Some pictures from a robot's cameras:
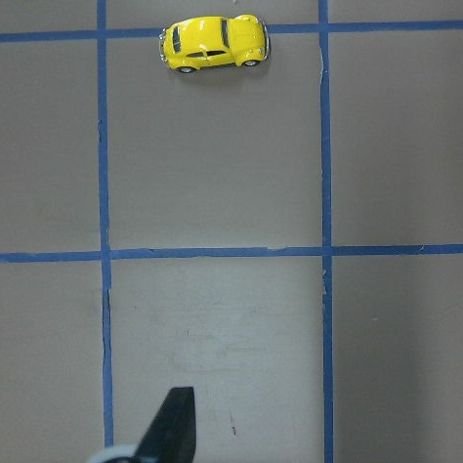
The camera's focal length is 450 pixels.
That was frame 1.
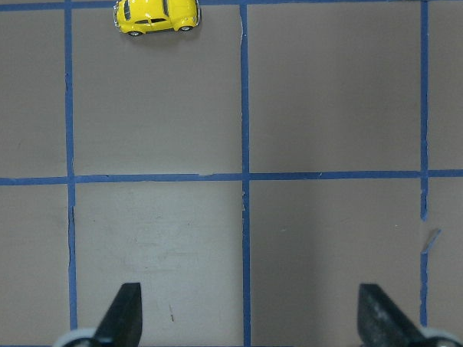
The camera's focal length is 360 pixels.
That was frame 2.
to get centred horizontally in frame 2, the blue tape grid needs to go right.
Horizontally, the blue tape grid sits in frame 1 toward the right.
